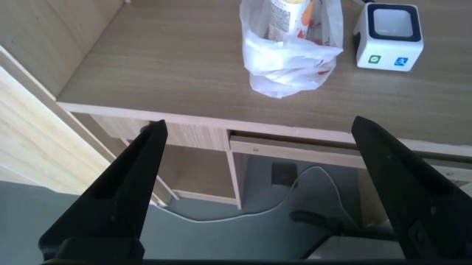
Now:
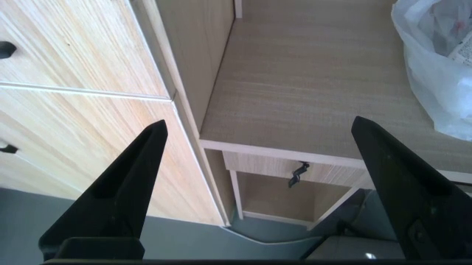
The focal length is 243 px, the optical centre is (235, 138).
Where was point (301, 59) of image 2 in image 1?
[168, 36]
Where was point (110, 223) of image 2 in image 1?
on the gripper
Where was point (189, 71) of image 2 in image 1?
[15, 36]
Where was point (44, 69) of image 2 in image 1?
out of view
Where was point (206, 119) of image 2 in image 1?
[67, 86]
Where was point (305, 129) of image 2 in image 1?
[146, 91]
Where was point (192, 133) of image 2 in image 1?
[46, 95]
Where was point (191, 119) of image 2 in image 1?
[35, 80]
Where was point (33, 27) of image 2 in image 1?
out of view
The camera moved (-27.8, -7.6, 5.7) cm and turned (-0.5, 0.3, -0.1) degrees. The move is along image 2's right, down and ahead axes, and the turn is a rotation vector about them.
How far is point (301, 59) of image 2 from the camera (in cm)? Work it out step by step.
Same point in image 1: (168, 36)
Lens distortion: small
Without the rotation = (168, 36) rotated by (0.5, -0.3, 0.1) degrees = (167, 33)
Shift in x = 167 - 301 = -134 px
Pixels from centre = 167 - 235 = -68 px
Depth = (focal length · move right - pixels from centre · move ahead) / shift = (243 · (-27.8) - (-68) · 5.7) / (-134) = (-6755.4 - (-387.6)) / (-134) = -6367.8 / (-134) = 47.5 cm
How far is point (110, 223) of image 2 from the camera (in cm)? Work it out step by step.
Same point in image 1: it moves with the camera, so can't triangulate
Depth by eye ≈ 7.8 cm
